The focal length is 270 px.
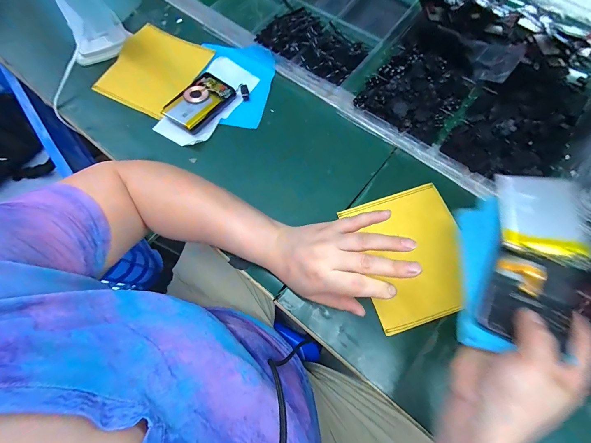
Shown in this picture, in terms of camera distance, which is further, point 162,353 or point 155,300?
point 155,300

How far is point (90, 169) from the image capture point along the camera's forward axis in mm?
311

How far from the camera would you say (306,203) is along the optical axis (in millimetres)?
510

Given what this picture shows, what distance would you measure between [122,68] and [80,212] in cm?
38.7

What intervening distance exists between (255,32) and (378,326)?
523 millimetres

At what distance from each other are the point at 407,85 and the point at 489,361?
38.5 cm

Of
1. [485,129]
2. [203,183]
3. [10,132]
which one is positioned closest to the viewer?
[203,183]

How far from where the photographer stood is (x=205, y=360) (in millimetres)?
251

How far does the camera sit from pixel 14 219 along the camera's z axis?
219mm

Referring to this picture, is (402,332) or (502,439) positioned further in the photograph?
(402,332)

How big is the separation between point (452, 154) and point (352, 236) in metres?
0.248

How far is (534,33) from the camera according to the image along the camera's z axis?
1.564 ft

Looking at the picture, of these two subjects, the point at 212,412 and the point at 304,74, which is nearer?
the point at 212,412

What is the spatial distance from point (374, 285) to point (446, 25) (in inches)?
20.66

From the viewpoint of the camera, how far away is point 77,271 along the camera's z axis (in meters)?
0.243

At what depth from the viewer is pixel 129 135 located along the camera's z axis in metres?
0.451

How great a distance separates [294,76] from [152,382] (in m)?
0.473

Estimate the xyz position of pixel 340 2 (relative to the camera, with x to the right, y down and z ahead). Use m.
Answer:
(0.098, -0.480, 0.599)

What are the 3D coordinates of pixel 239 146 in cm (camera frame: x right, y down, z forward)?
(-9.2, -12.2, 44.4)

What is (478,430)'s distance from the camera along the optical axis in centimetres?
22.7

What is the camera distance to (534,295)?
0.261m

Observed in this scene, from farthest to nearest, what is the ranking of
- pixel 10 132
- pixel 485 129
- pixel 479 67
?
pixel 10 132
pixel 479 67
pixel 485 129

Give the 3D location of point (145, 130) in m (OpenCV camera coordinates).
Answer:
(-0.246, -0.150, 0.447)
